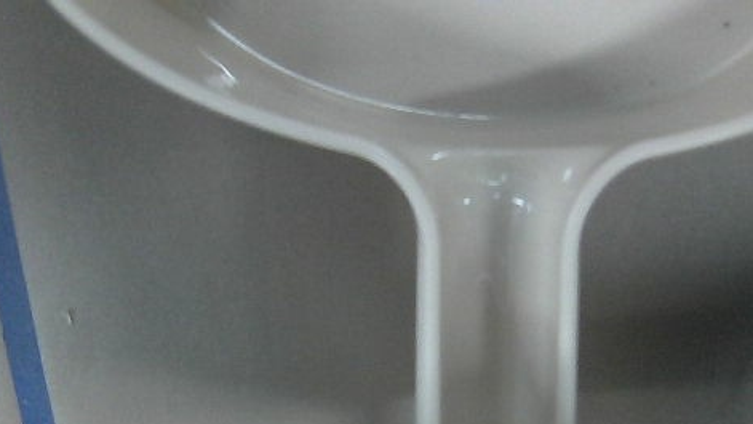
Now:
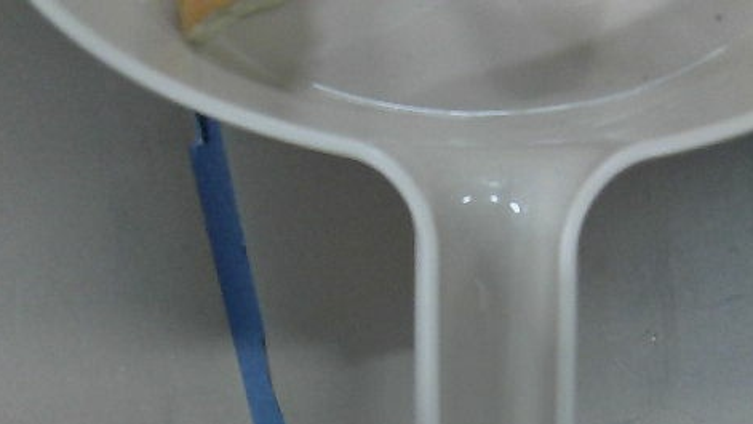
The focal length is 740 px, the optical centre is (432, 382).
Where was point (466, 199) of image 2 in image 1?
moved
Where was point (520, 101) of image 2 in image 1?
out of view
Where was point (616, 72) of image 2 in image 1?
out of view
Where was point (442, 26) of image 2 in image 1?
out of view
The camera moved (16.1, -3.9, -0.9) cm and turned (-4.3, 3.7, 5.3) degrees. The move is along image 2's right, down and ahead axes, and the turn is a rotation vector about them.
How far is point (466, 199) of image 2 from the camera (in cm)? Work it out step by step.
Match in image 1: it moved, so can't triangulate
Depth ~ 15.5 cm
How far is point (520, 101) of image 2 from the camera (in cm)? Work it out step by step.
Match in image 1: out of view, so can't triangulate
Depth ~ 18.7 cm
